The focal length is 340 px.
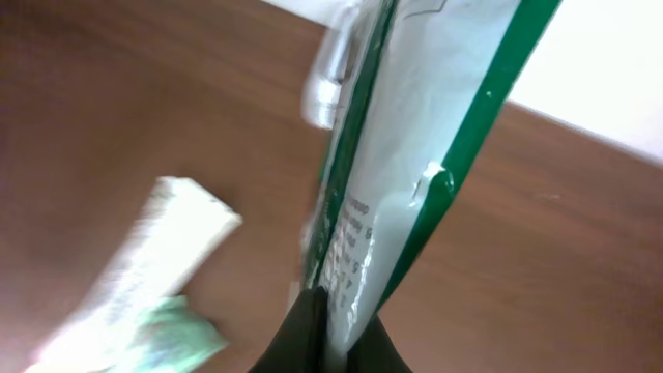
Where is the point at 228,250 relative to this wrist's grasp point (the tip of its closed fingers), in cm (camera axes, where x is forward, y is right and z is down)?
(26.5, -10.7, 3.5)

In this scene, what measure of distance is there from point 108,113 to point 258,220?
236mm

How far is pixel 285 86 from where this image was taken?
1.399 ft

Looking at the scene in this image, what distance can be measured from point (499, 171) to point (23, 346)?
20.99 inches

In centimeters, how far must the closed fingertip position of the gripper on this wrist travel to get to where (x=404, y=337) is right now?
27.7

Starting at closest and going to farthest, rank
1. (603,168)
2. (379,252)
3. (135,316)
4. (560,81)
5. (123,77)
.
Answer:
1. (379,252)
2. (135,316)
3. (560,81)
4. (603,168)
5. (123,77)

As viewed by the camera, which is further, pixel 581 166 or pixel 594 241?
pixel 581 166

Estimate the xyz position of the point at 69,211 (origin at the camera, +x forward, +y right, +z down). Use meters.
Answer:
(0.371, -0.288, 0.030)

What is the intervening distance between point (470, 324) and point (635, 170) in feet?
0.914

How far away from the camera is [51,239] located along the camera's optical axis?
36.1 centimetres

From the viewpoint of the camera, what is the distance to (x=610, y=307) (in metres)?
0.346

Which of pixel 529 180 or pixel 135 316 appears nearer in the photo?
pixel 135 316

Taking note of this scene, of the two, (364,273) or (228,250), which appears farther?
(228,250)

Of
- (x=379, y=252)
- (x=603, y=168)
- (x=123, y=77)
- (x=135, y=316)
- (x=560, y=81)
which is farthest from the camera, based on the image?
(x=123, y=77)

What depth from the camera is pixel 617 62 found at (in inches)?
12.59

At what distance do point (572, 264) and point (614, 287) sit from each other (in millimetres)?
46

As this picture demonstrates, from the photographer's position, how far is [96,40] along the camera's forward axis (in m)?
0.447

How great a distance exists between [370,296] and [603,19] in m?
0.366

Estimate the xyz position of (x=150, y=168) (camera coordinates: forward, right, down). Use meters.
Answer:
(0.389, -0.207, -0.020)

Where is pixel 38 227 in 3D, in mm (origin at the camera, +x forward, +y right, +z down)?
(365, -317, 46)

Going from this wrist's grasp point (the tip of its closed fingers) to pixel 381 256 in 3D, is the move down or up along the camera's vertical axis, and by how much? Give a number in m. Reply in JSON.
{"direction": "up", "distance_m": 0.021}

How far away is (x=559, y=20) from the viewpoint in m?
0.310

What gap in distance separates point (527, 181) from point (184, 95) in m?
0.428

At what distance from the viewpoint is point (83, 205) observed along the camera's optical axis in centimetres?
37.3

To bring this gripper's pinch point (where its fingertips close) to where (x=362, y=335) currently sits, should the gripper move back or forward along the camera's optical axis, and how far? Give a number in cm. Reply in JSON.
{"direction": "back", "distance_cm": 2.8}

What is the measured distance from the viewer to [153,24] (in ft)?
1.499

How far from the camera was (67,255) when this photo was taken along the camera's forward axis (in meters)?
0.355
